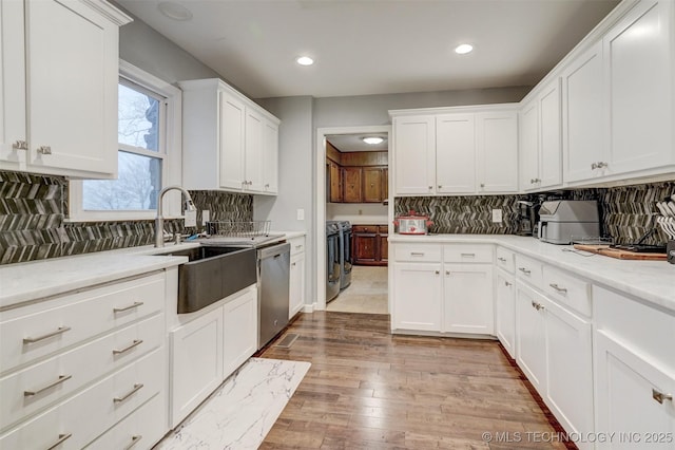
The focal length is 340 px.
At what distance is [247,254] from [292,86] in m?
2.08

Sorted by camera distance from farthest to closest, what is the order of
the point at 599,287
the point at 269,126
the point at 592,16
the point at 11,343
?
the point at 269,126 > the point at 592,16 > the point at 599,287 > the point at 11,343

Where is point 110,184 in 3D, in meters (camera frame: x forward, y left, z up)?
(2.21, 1.49, 0.27)

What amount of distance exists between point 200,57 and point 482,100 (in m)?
2.81

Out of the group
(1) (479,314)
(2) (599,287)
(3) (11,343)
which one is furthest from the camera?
(1) (479,314)

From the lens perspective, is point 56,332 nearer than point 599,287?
Yes

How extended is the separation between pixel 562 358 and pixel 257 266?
6.63 feet

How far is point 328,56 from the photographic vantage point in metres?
2.90

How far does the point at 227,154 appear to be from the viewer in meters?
2.88

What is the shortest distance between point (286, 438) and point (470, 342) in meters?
1.93

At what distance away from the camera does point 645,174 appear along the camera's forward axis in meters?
1.58

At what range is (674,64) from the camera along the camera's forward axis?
4.50 feet

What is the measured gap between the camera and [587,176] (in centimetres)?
204

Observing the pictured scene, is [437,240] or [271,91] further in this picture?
[271,91]

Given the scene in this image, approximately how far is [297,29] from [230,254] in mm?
1697

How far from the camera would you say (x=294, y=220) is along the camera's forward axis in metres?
3.94

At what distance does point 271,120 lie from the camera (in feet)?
12.1

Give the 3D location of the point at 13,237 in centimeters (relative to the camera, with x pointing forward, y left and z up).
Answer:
(161, 154, -6)

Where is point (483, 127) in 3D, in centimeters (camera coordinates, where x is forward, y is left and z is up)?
(332, -143, 96)

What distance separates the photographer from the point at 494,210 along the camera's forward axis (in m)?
3.64

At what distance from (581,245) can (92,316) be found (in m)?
2.57

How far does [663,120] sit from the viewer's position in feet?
4.68

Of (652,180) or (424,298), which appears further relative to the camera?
(424,298)
